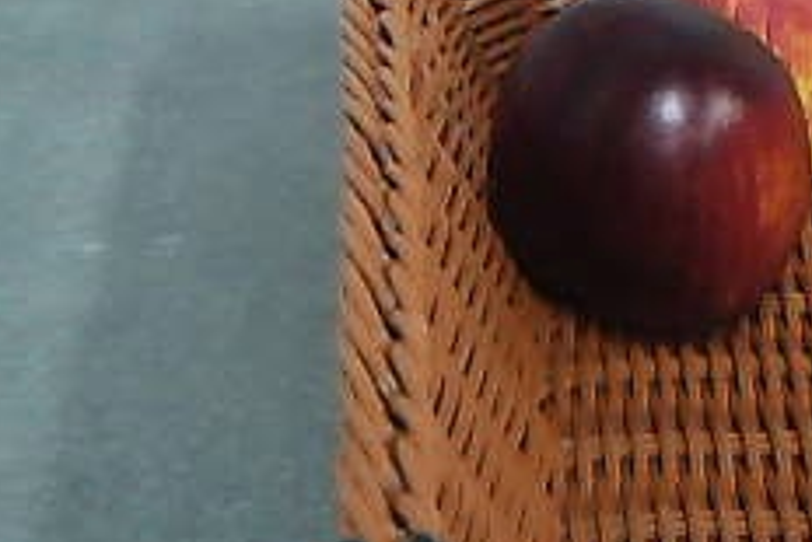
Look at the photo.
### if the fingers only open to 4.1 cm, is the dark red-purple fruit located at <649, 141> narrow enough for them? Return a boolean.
False

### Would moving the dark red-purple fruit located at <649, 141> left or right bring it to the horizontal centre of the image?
Left

